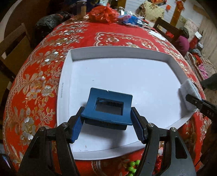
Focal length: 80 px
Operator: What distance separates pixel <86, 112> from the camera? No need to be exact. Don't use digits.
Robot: ninety-seven millimetres
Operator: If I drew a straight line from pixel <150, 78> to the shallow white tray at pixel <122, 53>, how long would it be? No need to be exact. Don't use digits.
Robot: ninety-six millimetres
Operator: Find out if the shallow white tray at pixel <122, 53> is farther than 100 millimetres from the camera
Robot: yes
